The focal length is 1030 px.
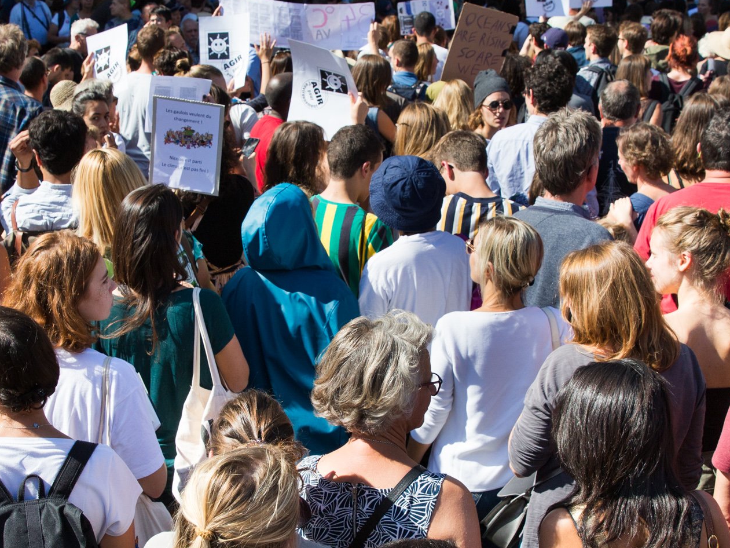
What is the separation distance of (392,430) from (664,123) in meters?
5.97

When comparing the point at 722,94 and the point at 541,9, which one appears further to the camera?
the point at 541,9

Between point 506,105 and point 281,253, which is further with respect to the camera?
point 506,105

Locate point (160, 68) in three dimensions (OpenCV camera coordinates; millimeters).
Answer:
(-1411, -1410, 7146)

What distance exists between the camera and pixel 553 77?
632 cm

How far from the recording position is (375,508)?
2513 millimetres

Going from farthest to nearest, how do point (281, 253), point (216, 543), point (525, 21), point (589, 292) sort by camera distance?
point (525, 21), point (281, 253), point (589, 292), point (216, 543)

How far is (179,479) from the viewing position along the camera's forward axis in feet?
10.8

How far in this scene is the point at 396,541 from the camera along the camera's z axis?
209 centimetres

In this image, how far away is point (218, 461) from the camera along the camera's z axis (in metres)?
1.98

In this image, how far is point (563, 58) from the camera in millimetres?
6643

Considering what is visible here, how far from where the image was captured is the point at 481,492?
3.50m

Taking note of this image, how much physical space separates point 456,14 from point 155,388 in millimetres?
16172

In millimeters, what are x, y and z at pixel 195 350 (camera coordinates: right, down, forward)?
(-585, 265, 3528)

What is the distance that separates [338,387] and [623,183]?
4364 mm

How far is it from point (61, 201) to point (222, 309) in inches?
63.0

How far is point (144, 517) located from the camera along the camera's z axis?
3.03 m

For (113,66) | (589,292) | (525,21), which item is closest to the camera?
(589,292)

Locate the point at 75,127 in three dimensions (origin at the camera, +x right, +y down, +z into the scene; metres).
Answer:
(-1.35, -0.68, 4.81)

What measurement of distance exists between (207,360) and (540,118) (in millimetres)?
3526

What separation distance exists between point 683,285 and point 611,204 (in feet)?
9.19

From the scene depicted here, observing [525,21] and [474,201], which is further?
[525,21]

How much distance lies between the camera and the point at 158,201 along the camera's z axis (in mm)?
3521
